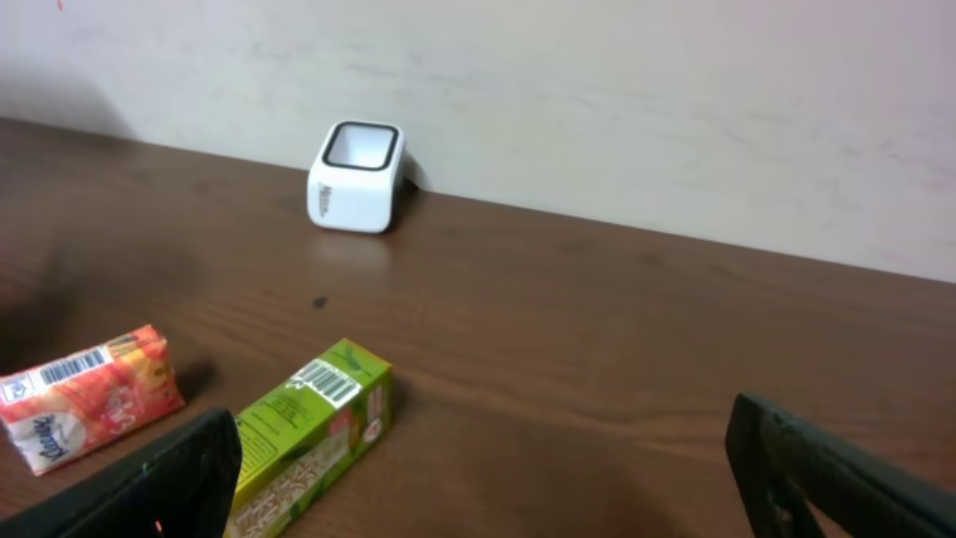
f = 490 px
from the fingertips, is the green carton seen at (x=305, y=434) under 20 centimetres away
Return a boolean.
true
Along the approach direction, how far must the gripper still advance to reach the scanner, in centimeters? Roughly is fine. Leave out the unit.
40
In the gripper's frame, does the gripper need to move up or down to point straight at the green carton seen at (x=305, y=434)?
down
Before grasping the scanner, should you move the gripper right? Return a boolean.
false
